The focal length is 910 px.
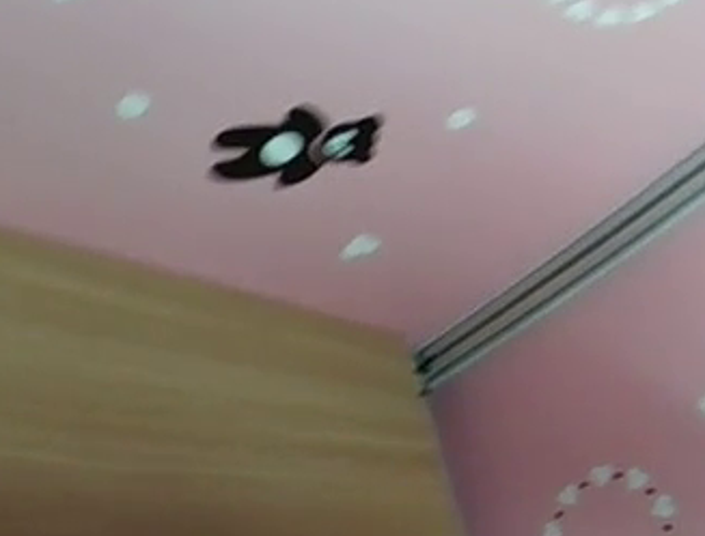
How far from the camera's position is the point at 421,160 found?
2.665 ft

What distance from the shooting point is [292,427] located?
842 millimetres

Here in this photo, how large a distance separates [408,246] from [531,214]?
0.136 meters

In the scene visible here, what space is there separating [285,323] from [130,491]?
295 millimetres

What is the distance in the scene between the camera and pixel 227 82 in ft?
2.200

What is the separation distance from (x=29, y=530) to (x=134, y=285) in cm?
27.1

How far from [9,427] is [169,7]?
0.322m

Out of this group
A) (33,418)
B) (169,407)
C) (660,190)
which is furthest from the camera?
(660,190)

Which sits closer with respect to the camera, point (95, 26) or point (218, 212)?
point (95, 26)

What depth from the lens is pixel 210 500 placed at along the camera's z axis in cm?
72.1

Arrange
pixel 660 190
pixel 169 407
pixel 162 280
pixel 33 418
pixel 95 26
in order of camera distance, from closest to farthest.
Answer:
pixel 95 26, pixel 33 418, pixel 169 407, pixel 162 280, pixel 660 190

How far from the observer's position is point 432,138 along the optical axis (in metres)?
0.792

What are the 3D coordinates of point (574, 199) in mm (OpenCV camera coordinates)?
(235, -73, 928)

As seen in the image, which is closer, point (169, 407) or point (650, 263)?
point (169, 407)

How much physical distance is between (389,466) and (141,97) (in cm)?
46.1

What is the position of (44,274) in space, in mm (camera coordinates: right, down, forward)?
(-254, 4, 723)

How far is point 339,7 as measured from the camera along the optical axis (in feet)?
2.105

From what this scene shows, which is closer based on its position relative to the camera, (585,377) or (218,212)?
(218,212)

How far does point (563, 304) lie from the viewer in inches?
39.92

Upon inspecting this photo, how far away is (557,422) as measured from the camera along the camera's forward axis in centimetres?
98.8

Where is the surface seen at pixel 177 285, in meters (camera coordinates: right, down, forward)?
(-0.162, 0.016, 0.835)

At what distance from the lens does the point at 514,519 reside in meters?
0.992

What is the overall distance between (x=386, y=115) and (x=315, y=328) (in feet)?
0.936
